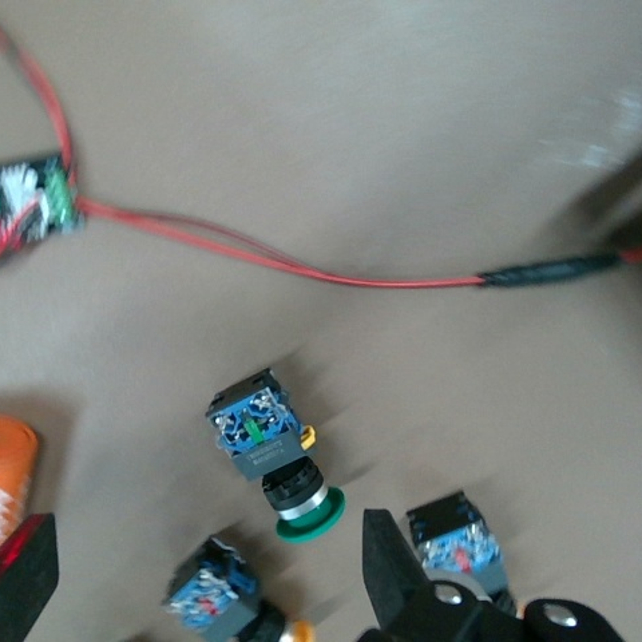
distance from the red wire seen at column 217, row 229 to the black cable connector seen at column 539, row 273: 5.8 inches
